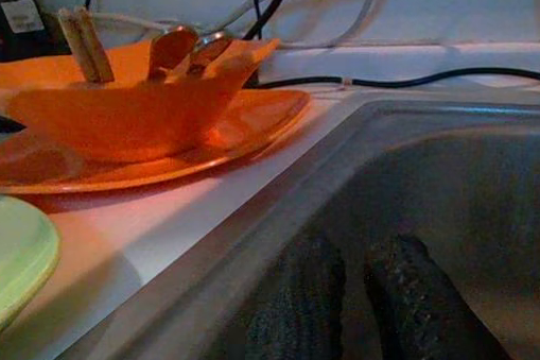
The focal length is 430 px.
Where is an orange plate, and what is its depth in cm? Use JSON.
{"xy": [262, 118], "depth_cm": 29.4}
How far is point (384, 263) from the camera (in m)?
0.086
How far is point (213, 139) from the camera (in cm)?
28.6
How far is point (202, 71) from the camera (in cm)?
23.5
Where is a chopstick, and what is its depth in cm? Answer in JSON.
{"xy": [76, 23], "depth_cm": 19.7}
